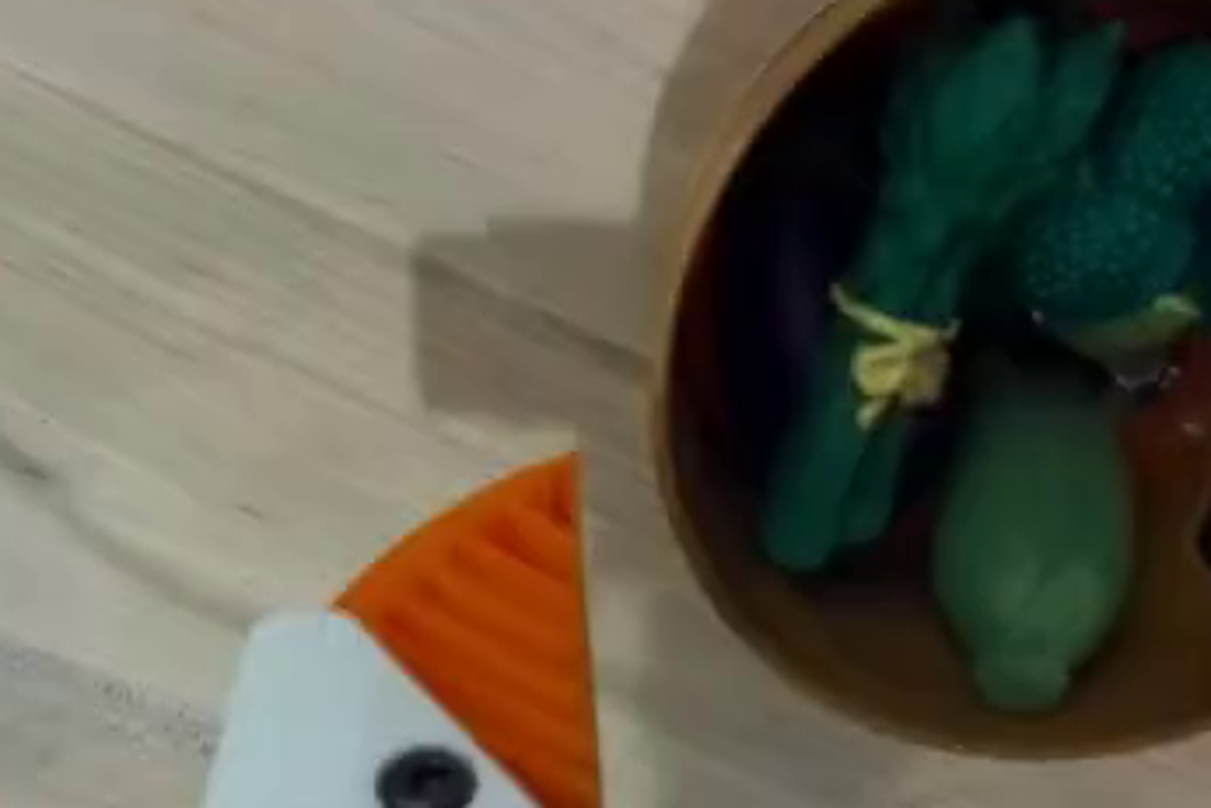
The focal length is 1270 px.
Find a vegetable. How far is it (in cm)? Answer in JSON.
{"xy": [1037, 515], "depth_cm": 23.2}
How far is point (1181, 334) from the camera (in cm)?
24.6
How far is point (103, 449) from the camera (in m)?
0.306
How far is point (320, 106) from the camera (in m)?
0.281
